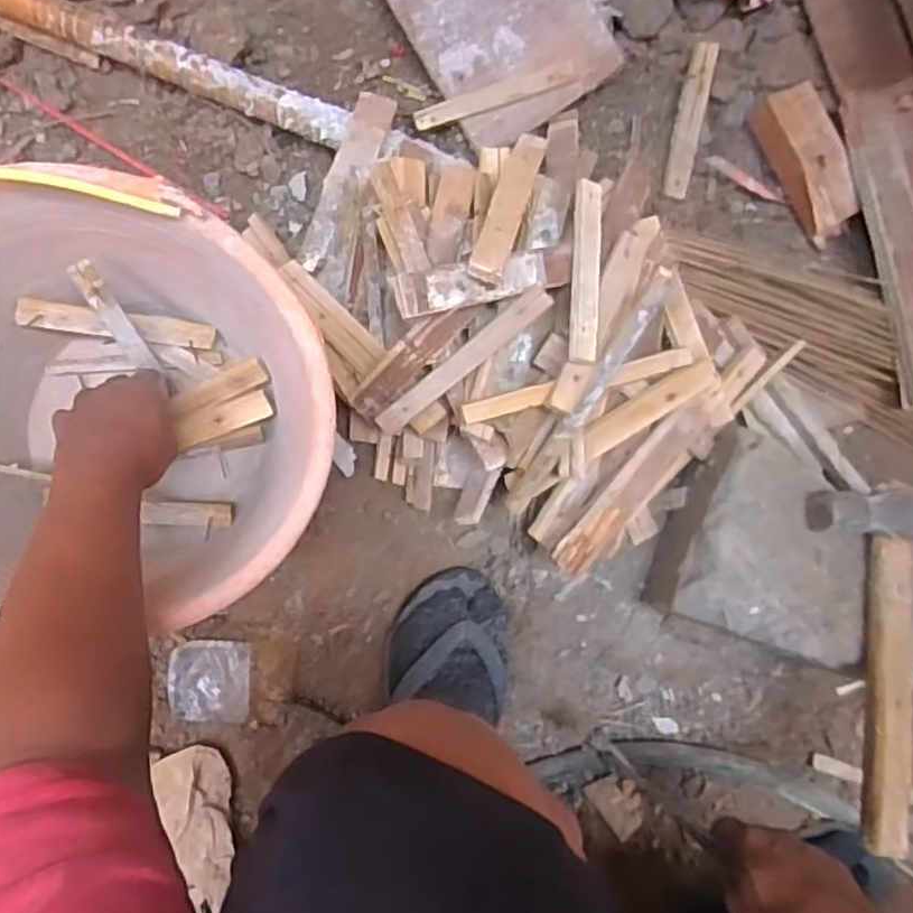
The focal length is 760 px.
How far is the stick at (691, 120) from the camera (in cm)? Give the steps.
Edge pixels: (707, 40), (672, 199)
True size ≈ 16.0 cm
Size in pixels = √((707 − 672)² + (199 − 40)²) = 163 px
Depth = focal length × true size / size in pixels = 760 × 16.0 / 163 = 74.6 cm
